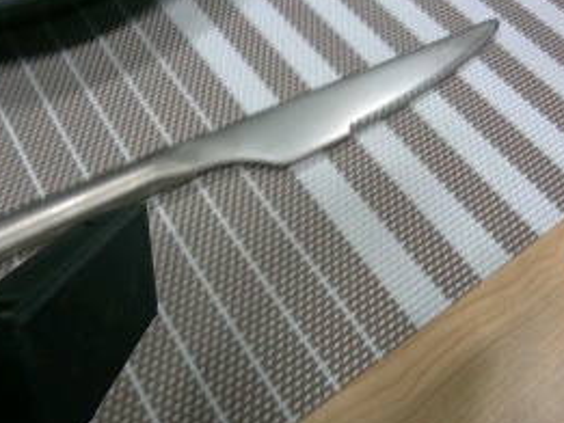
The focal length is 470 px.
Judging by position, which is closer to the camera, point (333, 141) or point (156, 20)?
point (333, 141)

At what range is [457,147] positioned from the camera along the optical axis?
14.1 centimetres

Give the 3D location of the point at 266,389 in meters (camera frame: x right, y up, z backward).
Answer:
(-0.003, -0.042, -0.111)

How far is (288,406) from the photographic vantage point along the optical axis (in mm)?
109

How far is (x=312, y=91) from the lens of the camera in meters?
0.15

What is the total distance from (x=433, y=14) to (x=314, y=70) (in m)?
0.05

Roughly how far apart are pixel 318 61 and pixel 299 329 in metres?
0.09

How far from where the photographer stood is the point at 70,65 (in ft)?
0.53

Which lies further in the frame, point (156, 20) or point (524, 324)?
point (156, 20)

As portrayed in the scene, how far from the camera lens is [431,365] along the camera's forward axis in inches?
4.38

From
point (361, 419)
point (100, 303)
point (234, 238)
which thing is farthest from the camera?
point (234, 238)

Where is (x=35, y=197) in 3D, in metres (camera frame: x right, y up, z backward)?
(-0.070, 0.004, -0.138)

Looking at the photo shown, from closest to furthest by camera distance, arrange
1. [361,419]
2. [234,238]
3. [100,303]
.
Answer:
[100,303], [361,419], [234,238]

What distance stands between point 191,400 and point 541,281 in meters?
0.09

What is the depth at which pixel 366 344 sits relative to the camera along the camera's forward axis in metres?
0.12

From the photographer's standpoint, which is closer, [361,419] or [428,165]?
[361,419]

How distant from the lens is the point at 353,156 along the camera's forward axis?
0.14m

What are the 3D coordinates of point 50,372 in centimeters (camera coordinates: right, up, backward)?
(-3.1, -2.1, -6.5)

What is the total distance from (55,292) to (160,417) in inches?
2.24

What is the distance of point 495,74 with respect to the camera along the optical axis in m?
0.15

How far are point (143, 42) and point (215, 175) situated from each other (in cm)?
6.2

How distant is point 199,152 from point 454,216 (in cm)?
7.6

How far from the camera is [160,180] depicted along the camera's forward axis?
0.442 ft
